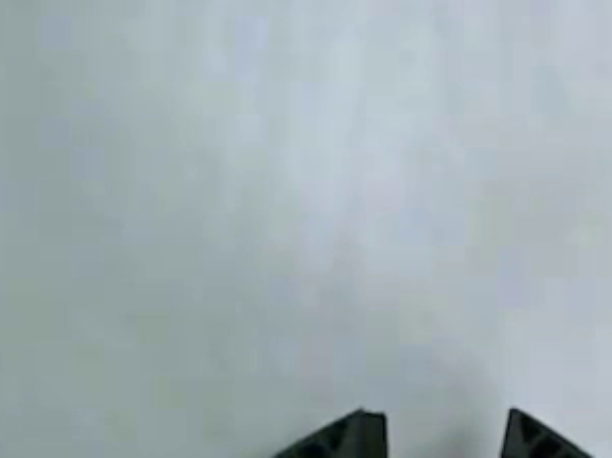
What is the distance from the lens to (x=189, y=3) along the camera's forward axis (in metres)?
0.15

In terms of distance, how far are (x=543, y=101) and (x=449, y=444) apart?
52 mm

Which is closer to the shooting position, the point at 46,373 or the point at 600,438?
the point at 600,438

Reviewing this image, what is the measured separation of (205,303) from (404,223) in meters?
0.03

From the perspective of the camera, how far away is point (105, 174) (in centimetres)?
15.0

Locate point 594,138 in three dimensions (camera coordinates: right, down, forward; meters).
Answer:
(0.041, -0.013, 0.129)

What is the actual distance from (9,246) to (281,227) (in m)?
0.04

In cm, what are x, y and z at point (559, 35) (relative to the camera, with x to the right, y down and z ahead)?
(3.6, -2.8, 13.2)

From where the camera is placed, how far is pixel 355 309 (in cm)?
13.8

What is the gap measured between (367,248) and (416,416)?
2.6cm

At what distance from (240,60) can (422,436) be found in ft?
0.21

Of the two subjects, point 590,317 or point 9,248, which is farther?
point 9,248

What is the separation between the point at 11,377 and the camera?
0.15 meters

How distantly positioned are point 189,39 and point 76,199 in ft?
0.10

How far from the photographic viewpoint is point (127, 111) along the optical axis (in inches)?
5.87

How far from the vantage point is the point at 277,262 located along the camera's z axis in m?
0.14

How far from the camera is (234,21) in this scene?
0.14 metres

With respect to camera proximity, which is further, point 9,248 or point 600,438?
point 9,248

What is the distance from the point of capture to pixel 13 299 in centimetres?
15.3

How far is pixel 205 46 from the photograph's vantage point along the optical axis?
14.6 cm

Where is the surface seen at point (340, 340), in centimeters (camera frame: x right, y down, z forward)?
(0.5, 1.7, 13.9)
